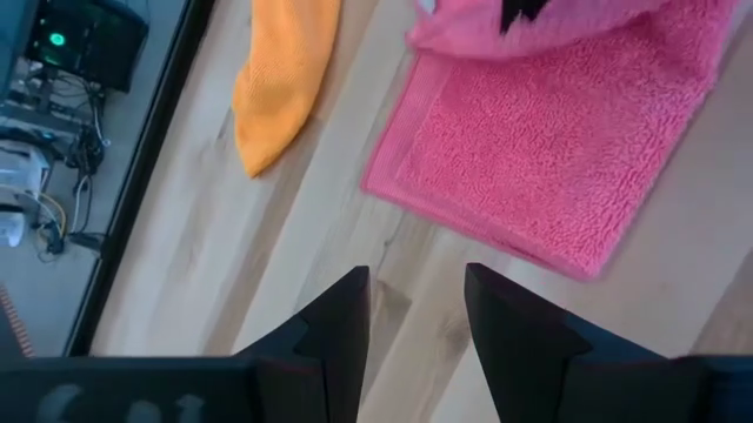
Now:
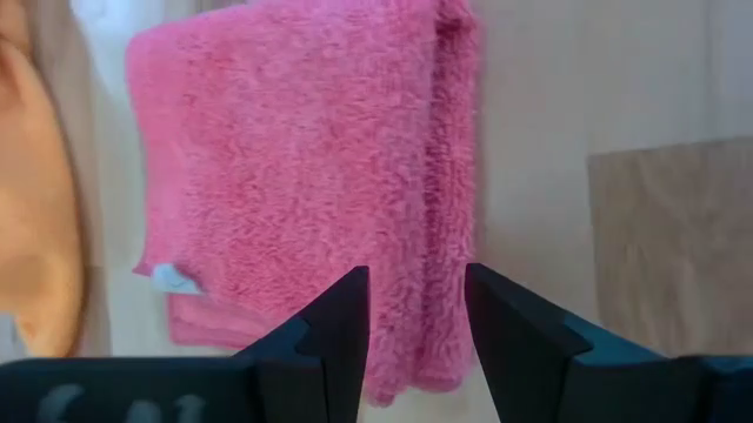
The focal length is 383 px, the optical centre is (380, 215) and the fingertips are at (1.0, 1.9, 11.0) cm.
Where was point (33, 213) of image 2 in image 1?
[304, 60]
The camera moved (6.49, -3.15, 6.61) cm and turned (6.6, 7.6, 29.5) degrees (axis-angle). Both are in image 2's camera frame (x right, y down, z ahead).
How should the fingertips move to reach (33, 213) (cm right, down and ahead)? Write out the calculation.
In image 1: (304, 60)
Lens distortion: small
Corrected for the turn = (304, 60) rotated by (-6.6, -7.6, -29.5) degrees = (197, 172)
Disparity in x = 197 - 33 = 164 px
Pixels from centre = 197 - 380 = -183 px
Depth = (focal length × move right - pixels from centre × move ahead) / disparity = (383 × 6.49 - (-183) × 6.61) / 164 = (2485.67 - (-1209.63)) / 164 = 3695.3 / 164 = 22.5 cm
Right of the camera ≈ -20.7 cm
Down from the camera ≈ -0.1 cm
From the fingertips = (right, down, depth) - fingertips = (-20.7, -0.1, 22.5) - (1.0, 1.9, 11.0) = (-21.7, -2.0, 11.5) cm
Between the fingers? no
